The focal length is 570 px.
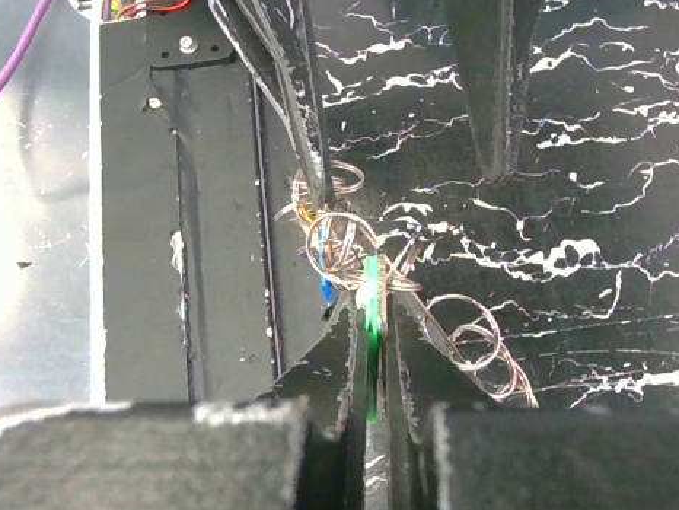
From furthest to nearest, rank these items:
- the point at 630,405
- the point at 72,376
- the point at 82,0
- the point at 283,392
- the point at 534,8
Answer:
the point at 82,0, the point at 72,376, the point at 630,405, the point at 534,8, the point at 283,392

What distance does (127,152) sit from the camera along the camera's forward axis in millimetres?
450

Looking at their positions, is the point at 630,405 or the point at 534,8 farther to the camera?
the point at 630,405

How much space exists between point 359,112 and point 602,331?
24.5cm

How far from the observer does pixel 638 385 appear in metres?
0.385

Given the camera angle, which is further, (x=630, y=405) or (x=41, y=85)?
(x=41, y=85)

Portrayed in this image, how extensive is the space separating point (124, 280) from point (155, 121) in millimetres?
126

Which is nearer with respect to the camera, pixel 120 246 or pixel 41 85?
pixel 120 246

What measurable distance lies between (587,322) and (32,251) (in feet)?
1.351

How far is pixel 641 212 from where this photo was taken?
1.346 feet

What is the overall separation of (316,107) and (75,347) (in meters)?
0.352

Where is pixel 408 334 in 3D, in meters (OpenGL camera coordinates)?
(0.013, -0.015, -0.110)

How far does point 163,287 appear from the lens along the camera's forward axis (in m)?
0.425

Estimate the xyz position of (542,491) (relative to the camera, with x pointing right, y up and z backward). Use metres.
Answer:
(0.011, -0.013, -0.032)

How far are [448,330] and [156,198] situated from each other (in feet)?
0.780

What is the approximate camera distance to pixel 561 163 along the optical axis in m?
0.423

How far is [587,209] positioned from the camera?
0.414m

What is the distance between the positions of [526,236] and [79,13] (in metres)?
0.411

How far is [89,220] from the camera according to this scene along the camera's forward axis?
0.444m

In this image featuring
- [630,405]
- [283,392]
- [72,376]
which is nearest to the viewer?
[283,392]

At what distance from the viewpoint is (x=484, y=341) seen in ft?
1.316

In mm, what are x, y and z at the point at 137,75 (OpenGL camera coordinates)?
(-162, 145, -464)

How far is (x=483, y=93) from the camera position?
15.8cm
